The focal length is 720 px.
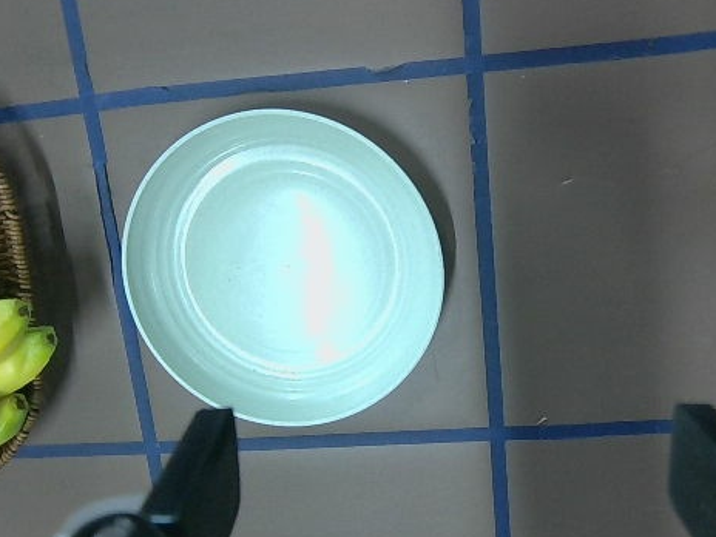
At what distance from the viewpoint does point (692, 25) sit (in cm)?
38.9

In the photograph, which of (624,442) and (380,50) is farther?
(624,442)

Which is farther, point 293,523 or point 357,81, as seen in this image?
point 293,523

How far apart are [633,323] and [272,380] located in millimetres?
231

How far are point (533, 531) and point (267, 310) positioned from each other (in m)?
0.233

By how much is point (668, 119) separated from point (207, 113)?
273 millimetres

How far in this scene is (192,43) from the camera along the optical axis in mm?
433

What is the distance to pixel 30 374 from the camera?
43.6 cm

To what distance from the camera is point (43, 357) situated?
0.435 m

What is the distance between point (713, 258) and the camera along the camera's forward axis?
1.380ft

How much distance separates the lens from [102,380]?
1.652 ft

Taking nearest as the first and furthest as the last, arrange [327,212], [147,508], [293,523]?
1. [147,508]
2. [327,212]
3. [293,523]

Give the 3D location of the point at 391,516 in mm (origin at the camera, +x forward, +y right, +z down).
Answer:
(499, 23, 170)

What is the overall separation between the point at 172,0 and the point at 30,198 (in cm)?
15.8

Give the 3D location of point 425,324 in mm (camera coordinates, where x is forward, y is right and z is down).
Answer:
(436, 41, 34)

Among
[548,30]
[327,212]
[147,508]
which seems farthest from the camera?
[327,212]

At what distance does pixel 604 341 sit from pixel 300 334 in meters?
0.191

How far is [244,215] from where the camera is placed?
17.70 inches

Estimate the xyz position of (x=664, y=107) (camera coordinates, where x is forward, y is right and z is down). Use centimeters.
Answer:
(40.2, 17.6, -9.3)

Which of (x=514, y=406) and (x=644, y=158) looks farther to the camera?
(x=514, y=406)

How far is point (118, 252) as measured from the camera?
47.6 cm

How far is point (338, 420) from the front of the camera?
48.5 centimetres

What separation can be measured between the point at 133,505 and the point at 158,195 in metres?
0.229
